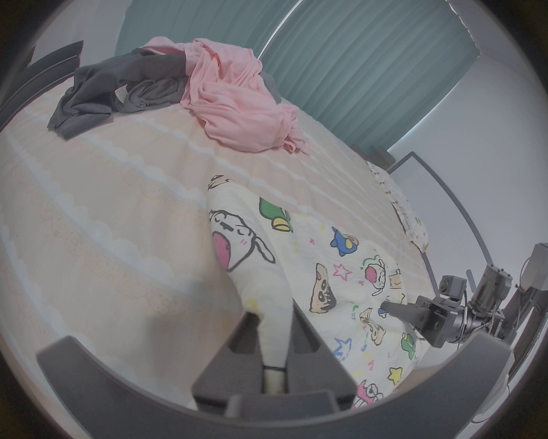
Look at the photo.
Prompt: In terms of distance from the camera, does pixel (x=163, y=133) exceed pixel (x=216, y=226)? (Y/N)
Response: Y

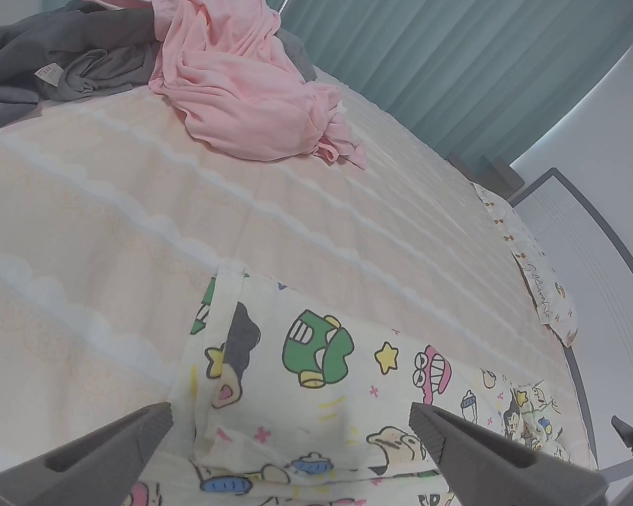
Prompt: In terms of distance from the camera, does pixel (x=222, y=401) exceed pixel (x=292, y=80)? (Y/N)
Response: N

